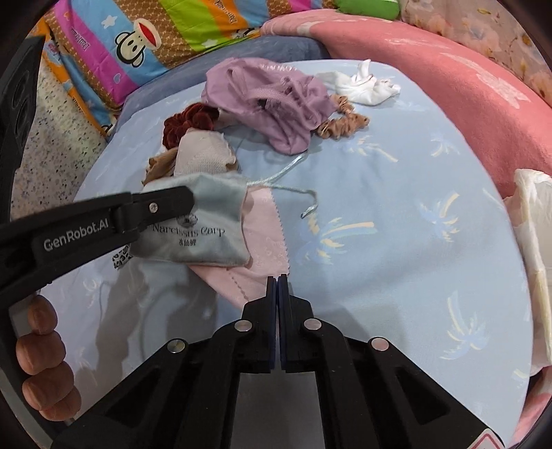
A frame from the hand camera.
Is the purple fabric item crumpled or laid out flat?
Crumpled
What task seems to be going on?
Picking up a small cloth item
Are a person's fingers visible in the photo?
Yes, at the left edge
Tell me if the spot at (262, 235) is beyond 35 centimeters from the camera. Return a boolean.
False
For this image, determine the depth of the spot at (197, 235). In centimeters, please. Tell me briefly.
About 12.6 centimeters from the camera.
